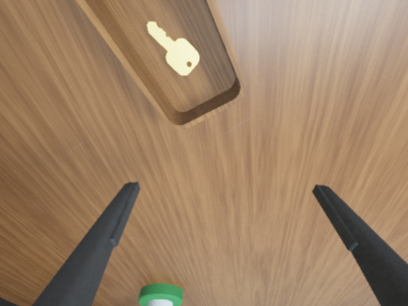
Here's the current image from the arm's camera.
Along where the gripper points, the separation between its tips and the tray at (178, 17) is 0.085 metres.
Along where the gripper points, the separation between its tips and the key is 0.081 metres.
The left-right offset of the key with respect to the end effector is 0.031 metres left.
The side-to-side move that centers the gripper on the tray is 0.028 metres left.
